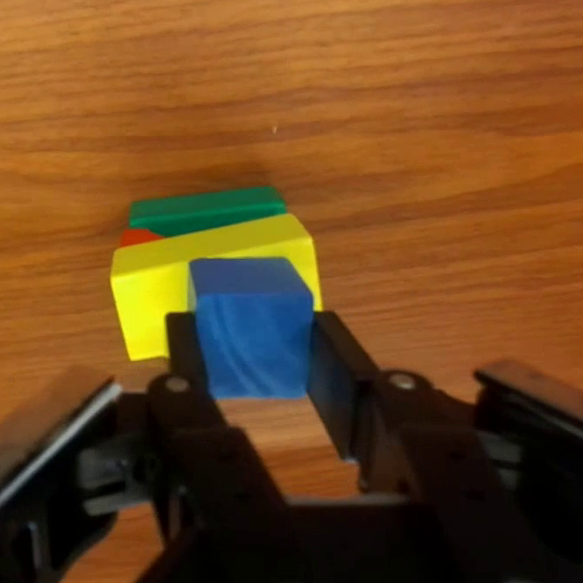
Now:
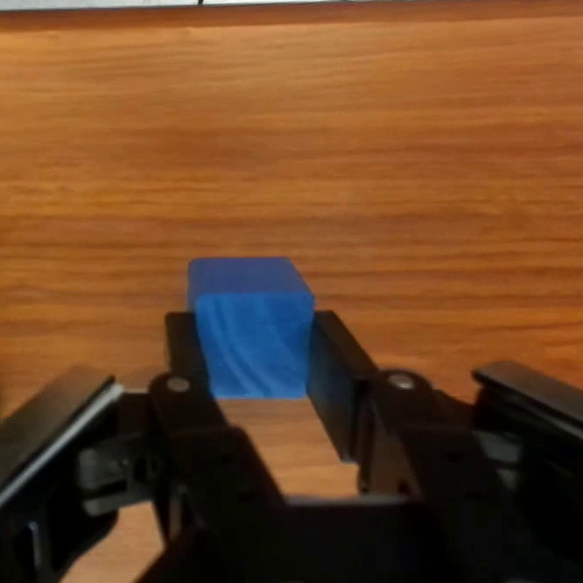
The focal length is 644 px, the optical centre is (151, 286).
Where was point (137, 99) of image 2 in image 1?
out of view
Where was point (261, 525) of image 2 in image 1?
on the gripper
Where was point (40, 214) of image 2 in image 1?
[328, 11]
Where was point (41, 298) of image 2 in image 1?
[324, 98]
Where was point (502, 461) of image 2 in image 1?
on the gripper
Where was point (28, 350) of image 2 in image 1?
[309, 152]
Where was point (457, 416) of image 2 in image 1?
on the gripper
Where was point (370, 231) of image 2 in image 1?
out of view
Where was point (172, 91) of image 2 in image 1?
out of view
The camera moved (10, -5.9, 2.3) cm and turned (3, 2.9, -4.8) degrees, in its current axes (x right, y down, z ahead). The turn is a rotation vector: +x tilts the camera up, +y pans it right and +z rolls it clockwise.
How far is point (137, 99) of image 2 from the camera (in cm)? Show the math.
In image 1: out of view, so can't triangulate
Estimated depth ≈ 21.4 cm
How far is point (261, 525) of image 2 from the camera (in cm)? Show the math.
In image 1: it moves with the camera, so can't triangulate
Estimated depth ≈ 8.2 cm
